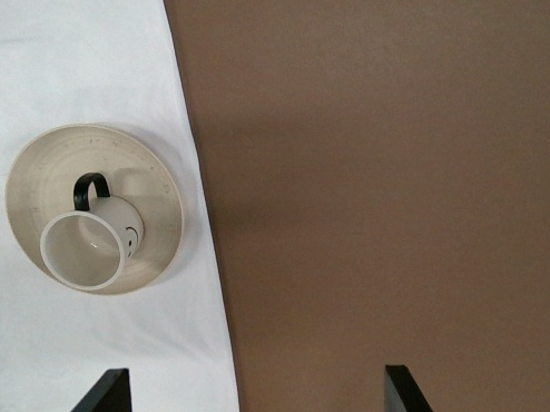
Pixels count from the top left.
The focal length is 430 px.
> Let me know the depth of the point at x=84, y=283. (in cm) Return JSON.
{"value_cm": 52.4}
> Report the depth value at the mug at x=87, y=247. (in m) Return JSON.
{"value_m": 0.584}
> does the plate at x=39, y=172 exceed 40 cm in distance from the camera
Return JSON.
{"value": true}
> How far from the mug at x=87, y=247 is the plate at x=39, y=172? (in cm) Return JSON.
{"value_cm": 11.4}
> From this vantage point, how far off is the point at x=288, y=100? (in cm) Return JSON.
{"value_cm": 52.5}
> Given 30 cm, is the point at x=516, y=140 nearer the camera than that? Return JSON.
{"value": false}
